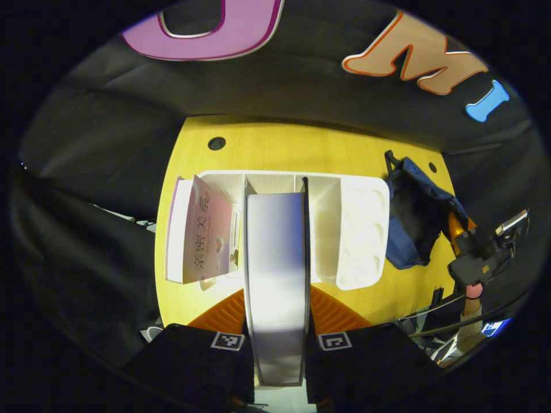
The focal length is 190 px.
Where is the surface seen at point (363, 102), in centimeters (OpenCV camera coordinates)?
(22.3, -30.5, 36.2)

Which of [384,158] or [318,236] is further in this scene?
[384,158]

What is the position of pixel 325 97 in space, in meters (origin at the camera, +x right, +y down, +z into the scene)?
(0.123, -0.312, 0.372)

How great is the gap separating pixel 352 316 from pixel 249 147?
1.642ft

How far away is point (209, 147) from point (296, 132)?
0.882 ft

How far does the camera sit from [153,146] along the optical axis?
0.49 metres

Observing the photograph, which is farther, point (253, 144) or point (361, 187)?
point (253, 144)

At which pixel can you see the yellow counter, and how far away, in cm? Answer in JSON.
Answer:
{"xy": [280, 149], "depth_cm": 50.0}

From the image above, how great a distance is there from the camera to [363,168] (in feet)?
1.68

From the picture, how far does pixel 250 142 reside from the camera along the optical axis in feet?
1.63

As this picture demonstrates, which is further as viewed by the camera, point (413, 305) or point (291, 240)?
point (413, 305)

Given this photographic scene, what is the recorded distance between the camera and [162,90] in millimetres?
313

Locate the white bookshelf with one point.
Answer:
(314, 223)

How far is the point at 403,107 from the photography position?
13.22 inches

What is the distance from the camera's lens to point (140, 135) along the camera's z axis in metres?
0.42

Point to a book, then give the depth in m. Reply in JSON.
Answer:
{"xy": [276, 275], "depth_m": 0.100}

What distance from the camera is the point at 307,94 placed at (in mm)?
373

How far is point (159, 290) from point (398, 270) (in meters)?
0.69

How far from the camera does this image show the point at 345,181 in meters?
0.32

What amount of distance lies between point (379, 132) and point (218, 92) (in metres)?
0.52
